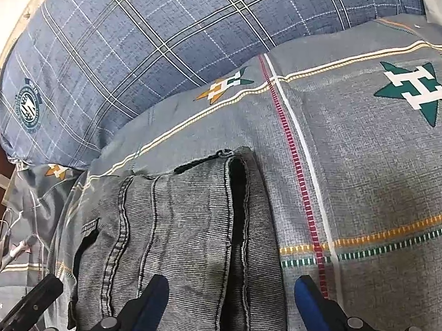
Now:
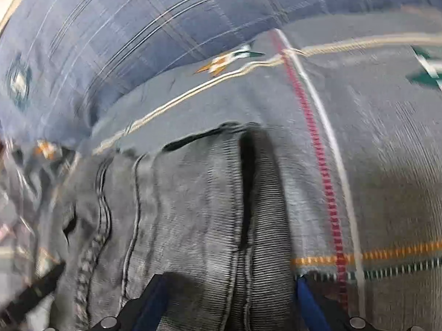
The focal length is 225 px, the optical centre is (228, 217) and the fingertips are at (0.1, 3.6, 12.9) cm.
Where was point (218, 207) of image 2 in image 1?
[216, 213]
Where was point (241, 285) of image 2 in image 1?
[238, 270]
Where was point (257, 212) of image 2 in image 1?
[248, 215]
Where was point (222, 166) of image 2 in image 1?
[218, 183]
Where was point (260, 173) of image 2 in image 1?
[250, 186]
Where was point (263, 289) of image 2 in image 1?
[256, 272]
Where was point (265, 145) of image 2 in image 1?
[253, 165]
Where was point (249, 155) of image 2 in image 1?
[240, 173]
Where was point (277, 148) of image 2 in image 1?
[264, 165]
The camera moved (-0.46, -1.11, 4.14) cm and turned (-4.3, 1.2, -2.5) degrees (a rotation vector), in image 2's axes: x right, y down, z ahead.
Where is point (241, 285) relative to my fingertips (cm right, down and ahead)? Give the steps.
Match in image 1: (238, 270)
Lens distortion: small
Corrected for the turn = (238, 270) rotated by (4.3, -1.2, 2.5) degrees = (231, 253)
Shift in y = 253 - 285 = -32 px
Pixels from centre = 253 - 217 = 36 px
Depth = (focal length * move down - pixels from centre * move ahead) / shift = (225 * (-1.11) - 36 * 4.14) / (-32) = (-249.75 - 149.04) / (-32) = -398.79 / (-32) = 12.5 cm
Right of the camera = (x - centre x) * depth / focal length = (241 - 228) * 12.5 / 225 = 0.7 cm
Down from the camera = (y - centre y) * depth / focal length = (285 - 217) * 12.5 / 225 = 3.8 cm
From the fingertips = (right, down, depth) - fingertips = (0.7, 3.8, 12.5) - (0.1, 3.6, 12.9) = (0.6, 0.2, -0.4) cm
Between the fingers? yes
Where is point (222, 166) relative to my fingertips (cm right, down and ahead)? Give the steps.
Match in image 1: (218, 183)
Lens distortion: small
Corrected for the turn = (218, 183) rotated by (4.3, -1.2, 2.5) degrees = (215, 165)
Shift in x = 215 - 222 = -7 px, too small to triangulate
Estimated depth: about 15.1 cm
Right of the camera = (x - centre x) * depth / focal length = (222 - 228) * 15.1 / 225 = -0.4 cm
Down from the camera = (y - centre y) * depth / focal length = (166 - 217) * 15.1 / 225 = -3.4 cm
From the fingertips = (right, down, depth) - fingertips = (-0.4, -3.4, 15.1) - (0.1, 3.6, 12.9) = (-0.5, -7.0, 2.2) cm
Between the fingers? no
